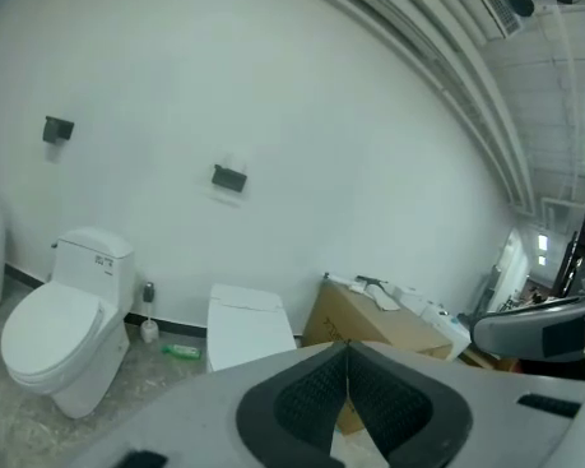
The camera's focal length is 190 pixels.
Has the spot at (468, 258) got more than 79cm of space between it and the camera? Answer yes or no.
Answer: Yes
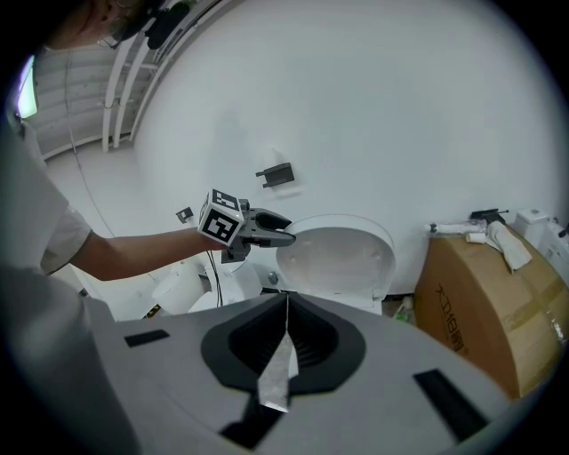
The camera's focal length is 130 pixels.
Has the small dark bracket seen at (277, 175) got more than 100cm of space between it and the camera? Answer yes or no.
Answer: No
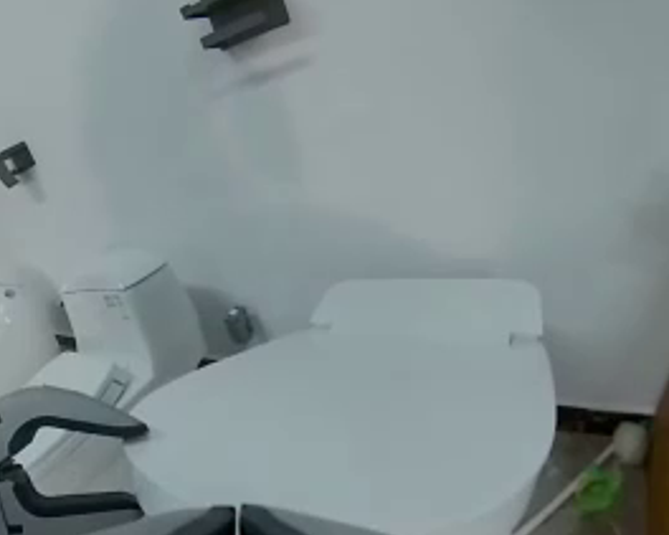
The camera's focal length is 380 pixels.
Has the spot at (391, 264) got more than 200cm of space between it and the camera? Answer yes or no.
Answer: No
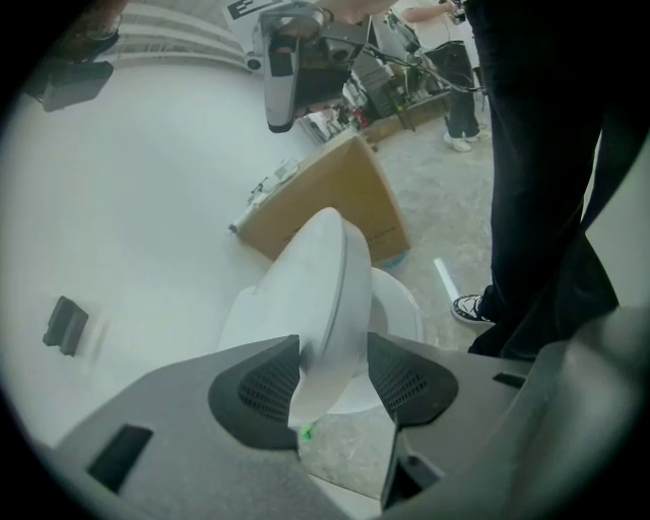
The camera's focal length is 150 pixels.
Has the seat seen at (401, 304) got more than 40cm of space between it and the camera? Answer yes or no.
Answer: No
